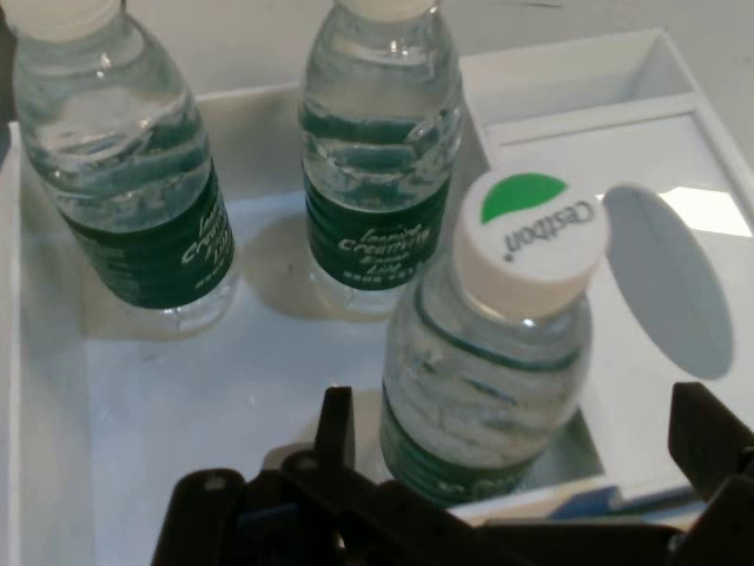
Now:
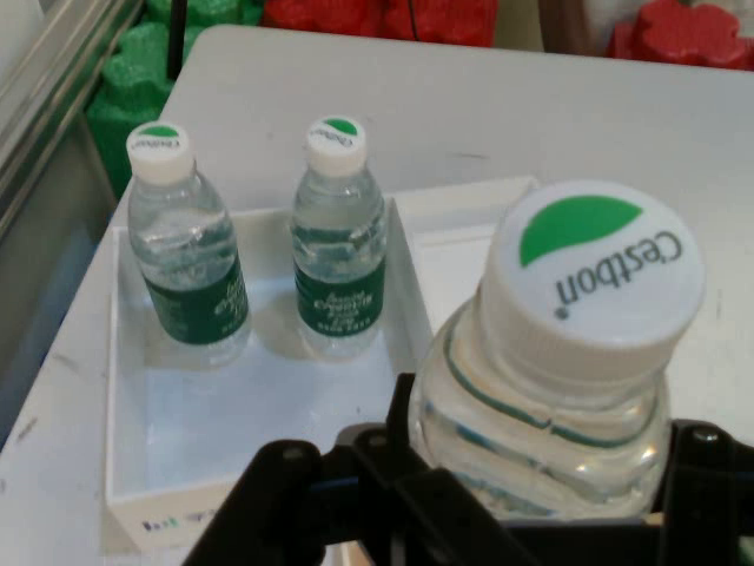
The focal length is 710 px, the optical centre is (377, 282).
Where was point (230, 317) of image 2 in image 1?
[207, 266]
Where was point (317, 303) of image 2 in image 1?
[345, 243]
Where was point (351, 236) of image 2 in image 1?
[409, 134]
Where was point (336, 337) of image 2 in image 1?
[371, 291]
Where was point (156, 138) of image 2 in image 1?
out of view
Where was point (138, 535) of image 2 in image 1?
out of view
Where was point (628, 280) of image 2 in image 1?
moved
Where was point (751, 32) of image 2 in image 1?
out of view
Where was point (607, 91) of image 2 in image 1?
out of view
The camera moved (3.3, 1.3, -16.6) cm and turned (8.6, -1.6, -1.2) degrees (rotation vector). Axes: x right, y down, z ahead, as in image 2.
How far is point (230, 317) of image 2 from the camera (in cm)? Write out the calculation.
In image 1: (207, 266)
Lens distortion: small
Without the rotation = (207, 266) rotated by (-8.6, 1.6, 1.2) degrees = (226, 369)
Disparity in y = 369 - 317 = 52 px
Pixels from centre = 369 - 282 = 87 px
Depth = (focal length * move down - pixels from centre * move ahead) / disparity = (710 * 1.3 - 87 * (-16.6)) / 52 = (923 - (-1444.2)) / 52 = 2367.2 / 52 = 45.5 cm
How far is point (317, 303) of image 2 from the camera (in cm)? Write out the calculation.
In image 1: (345, 243)
Lens distortion: small
Without the rotation = (345, 243) rotated by (-8.6, 1.6, 1.2) degrees = (365, 349)
Disparity in x = 365 - 317 = 48 px
Pixels from centre = 365 - 377 = -12 px
Depth = (focal length * move right - pixels from centre * move ahead) / disparity = (710 * 3.3 - (-12) * (-16.6)) / 48 = (2343 - 199.2) / 48 = 2143.8 / 48 = 44.7 cm
